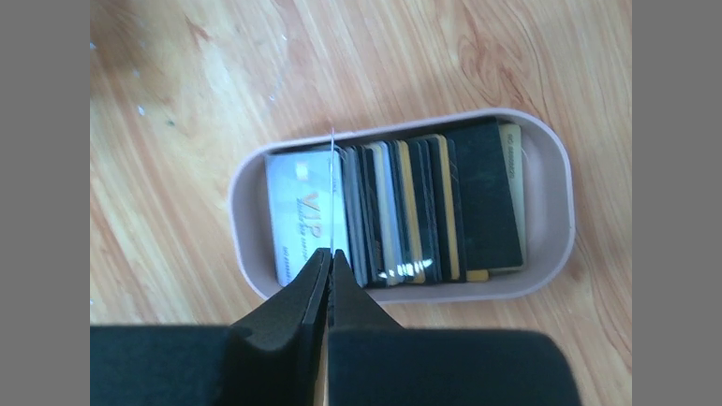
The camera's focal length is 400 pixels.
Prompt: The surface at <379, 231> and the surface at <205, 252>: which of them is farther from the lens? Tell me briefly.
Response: The surface at <205, 252>.

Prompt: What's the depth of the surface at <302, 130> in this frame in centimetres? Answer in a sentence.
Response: It's about 27.0cm away.

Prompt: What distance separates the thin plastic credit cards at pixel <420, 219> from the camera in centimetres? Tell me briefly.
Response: Roughly 23.8cm from the viewpoint.

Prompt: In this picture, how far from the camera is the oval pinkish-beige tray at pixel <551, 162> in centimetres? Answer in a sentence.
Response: I'd estimate 22.0cm.

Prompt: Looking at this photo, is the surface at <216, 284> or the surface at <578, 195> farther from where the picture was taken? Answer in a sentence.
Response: That's the surface at <216, 284>.

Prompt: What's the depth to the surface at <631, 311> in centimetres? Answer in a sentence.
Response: The surface at <631, 311> sits about 25.2cm away.

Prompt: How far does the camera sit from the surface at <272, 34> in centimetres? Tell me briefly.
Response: Close to 26.4cm.

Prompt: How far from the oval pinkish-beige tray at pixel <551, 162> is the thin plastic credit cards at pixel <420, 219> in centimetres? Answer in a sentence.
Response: The distance is about 7.7cm.

